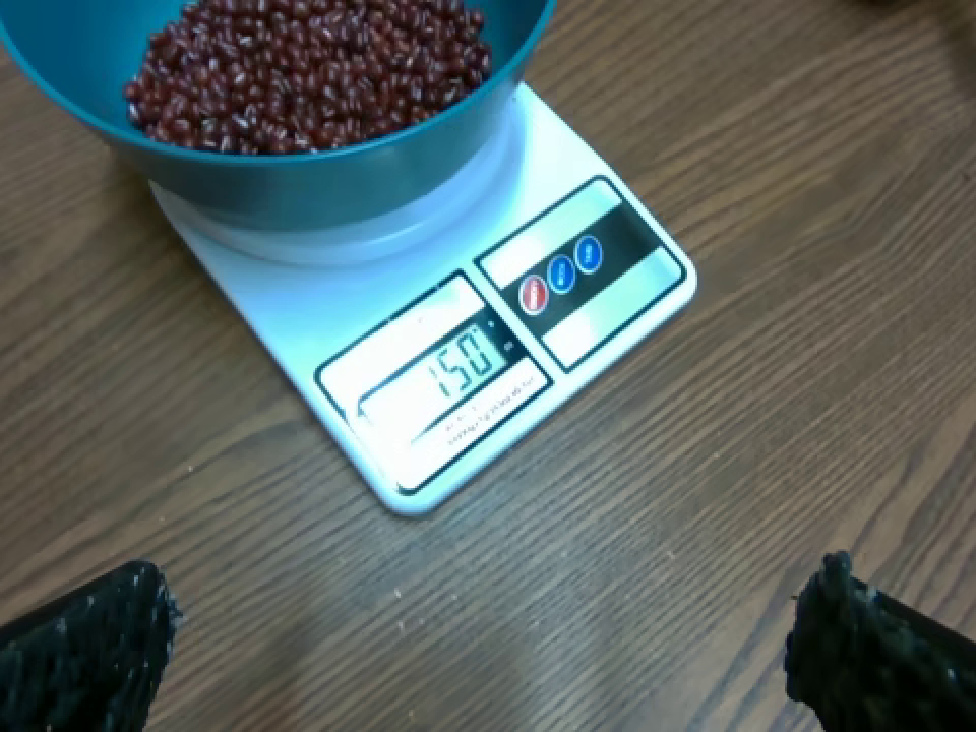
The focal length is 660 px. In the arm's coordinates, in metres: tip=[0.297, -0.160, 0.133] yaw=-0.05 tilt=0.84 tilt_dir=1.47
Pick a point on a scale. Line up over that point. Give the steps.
Scale: at (440, 314)
Where the gripper would land: (467, 620)
Error right in the image ≈ -0.013 m
Error up in the image ≈ 0.105 m
Image right, in the arm's axes = (cos(yaw), sin(yaw)) = (cos(-0.05), sin(-0.05)) = (0.999, -0.050)
Image up, in the arm's axes = (-sin(yaw), cos(yaw)) = (0.050, 0.999)
Move = error right × image right + error up × image up = -0.013 × (0.999, -0.050) + 0.105 × (0.050, 0.999) = (-0.008, 0.106) m
Goal = tip + move = (0.297, -0.160) + (-0.008, 0.106) = (0.289, -0.054) m
Length of the move = √((-0.008)² + 0.106²) = 0.106 m
Lined up already (within 0.02 m)? 0.106 ≥ 0.02, so no
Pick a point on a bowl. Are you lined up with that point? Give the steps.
Bowl: at (74, 39)
Where the gripper would land: (467, 620)
Error right in the image ≈ -0.132 m
Error up in the image ≈ 0.169 m
Image right, in the arm's axes = (cos(yaw), sin(yaw)) = (cos(-0.05), sin(-0.05)) = (0.999, -0.050)
Image up, in the arm's axes = (-sin(yaw), cos(yaw)) = (0.050, 0.999)
Move = error right × image right + error up × image up = -0.132 × (0.999, -0.050) + 0.169 × (0.050, 0.999) = (-0.123, 0.175) m
Goal = tip + move = (0.297, -0.160) + (-0.123, 0.175) = (0.174, 0.015) m
Length of the move = √((-0.123)² + 0.175²) = 0.214 m
Lined up (within 0.02 m)? 0.214 ≥ 0.02, so no
